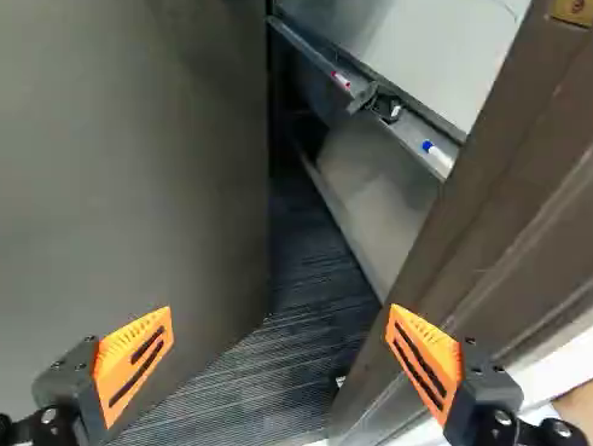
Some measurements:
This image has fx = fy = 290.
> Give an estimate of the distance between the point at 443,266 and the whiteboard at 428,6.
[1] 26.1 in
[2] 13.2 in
1
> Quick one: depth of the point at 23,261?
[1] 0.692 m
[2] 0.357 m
2
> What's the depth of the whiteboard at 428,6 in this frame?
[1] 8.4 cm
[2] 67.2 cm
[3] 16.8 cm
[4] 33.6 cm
2
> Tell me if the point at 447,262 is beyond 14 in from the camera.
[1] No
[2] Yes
1
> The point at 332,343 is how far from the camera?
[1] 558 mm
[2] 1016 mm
2
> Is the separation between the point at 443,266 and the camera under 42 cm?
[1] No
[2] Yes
2
